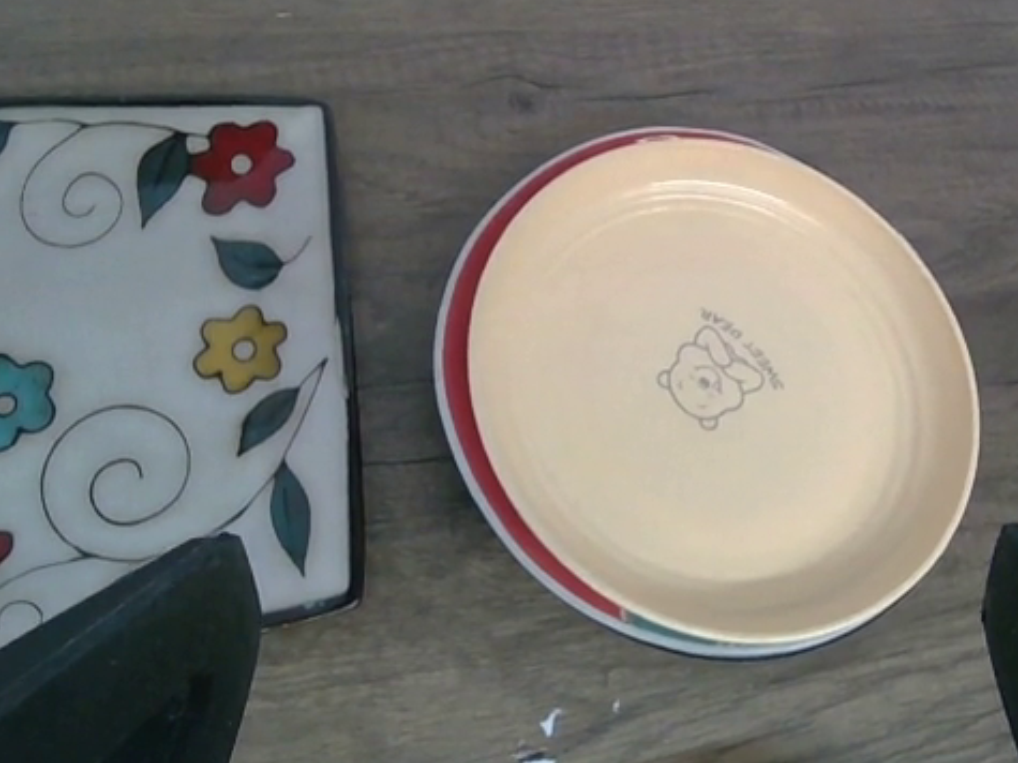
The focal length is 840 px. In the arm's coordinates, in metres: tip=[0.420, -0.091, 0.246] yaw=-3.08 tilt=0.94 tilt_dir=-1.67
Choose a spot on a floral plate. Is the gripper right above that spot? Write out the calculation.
Floral plate: pixel (140, 343)
Spot straight below the gripper: (486, 681)
Offset right in the image ≈ -0.136 m
Offset up in the image ≈ 0.113 m
Image right, in the arm's axes = (cos(yaw), sin(yaw)) = (cos(-3.08), sin(-3.08)) = (-0.998, -0.062)
Image up, in the arm's axes = (-sin(yaw), cos(yaw)) = (0.062, -0.998)
Move = offset right * image right + offset up * image up = -0.136 * (-0.998, -0.062) + 0.113 * (0.062, -0.998) = (0.143, -0.104) m
Target = tip + move = (0.420, -0.091) + (0.143, -0.104) = (0.563, -0.195) m
Length of the move = sqrt(0.143^2 + (-0.104)^2) = 0.177 m
Lined up (within 0.02 m)? 0.177 >= 0.02, so no
